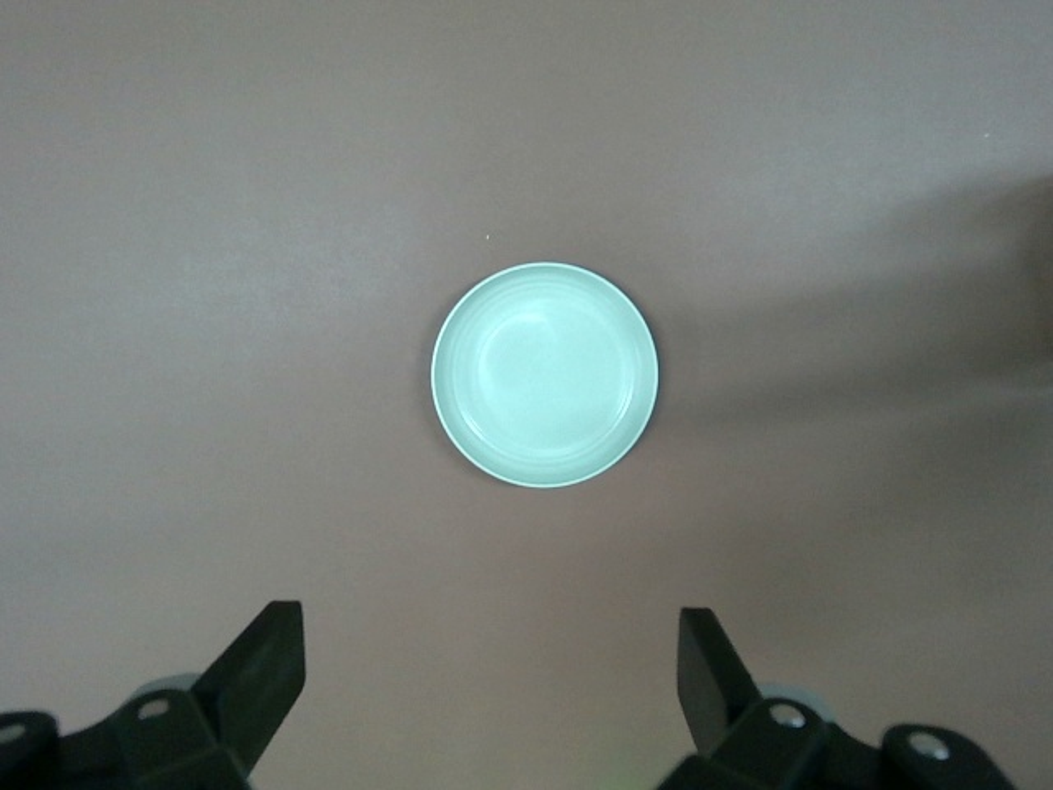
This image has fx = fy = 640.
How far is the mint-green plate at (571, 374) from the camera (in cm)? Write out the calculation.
Physical size ≈ 18.6 cm
Edges: (431, 374), (657, 374)
Apparent size = 657 − 431 = 226 px
Depth = focal length × physical size ÷ apparent size = 640 × 18.6 ÷ 226 = 52.7 cm
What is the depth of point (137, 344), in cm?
54.2
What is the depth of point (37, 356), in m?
0.545
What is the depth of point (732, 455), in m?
0.550
